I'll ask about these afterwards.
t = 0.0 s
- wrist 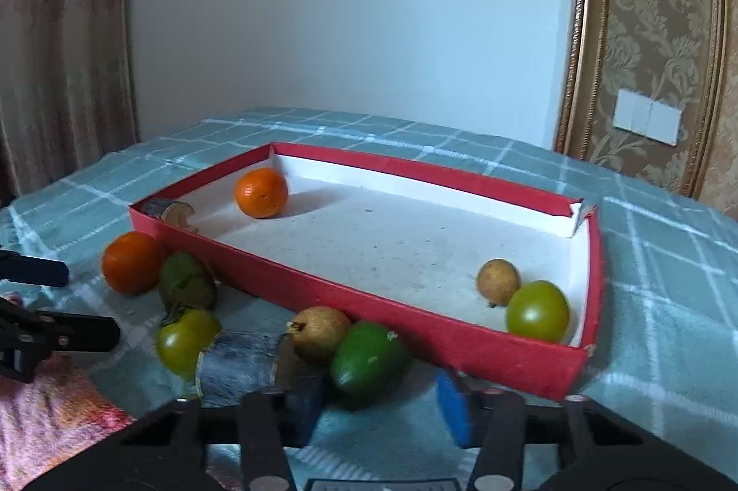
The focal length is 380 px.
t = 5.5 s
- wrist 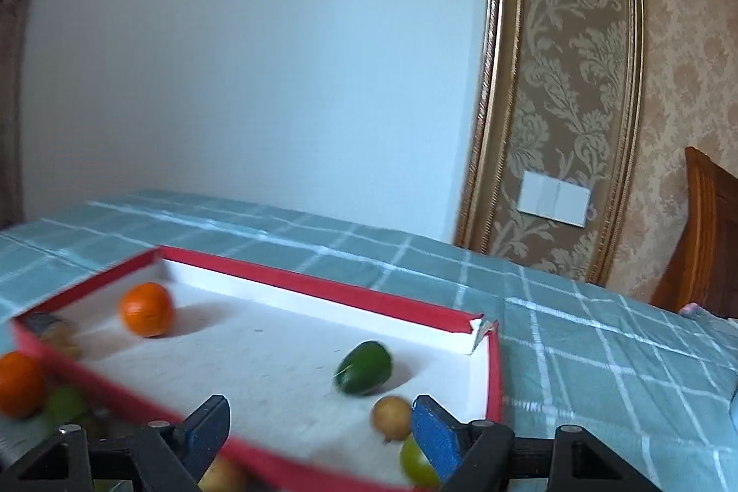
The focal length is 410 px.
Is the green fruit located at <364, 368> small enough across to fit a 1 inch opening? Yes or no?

No

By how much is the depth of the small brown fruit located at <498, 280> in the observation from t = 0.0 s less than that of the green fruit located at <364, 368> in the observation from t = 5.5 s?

1.9 inches

